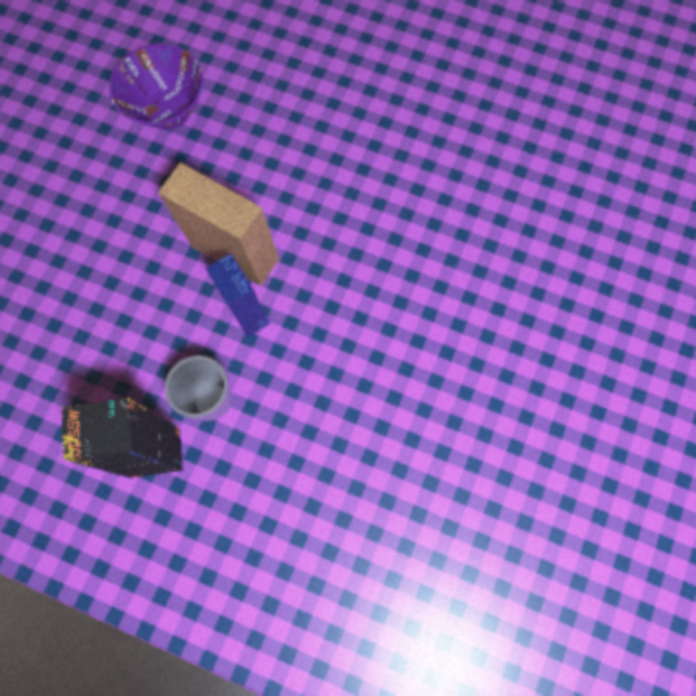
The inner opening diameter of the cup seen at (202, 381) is 4.4 cm.
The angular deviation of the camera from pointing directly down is 16°.
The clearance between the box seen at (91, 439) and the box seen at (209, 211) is 14.5 cm.
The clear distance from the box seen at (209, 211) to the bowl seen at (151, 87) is 8.4 cm.
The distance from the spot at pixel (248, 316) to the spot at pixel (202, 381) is 7.3 cm.
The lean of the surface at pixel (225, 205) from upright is 90°.
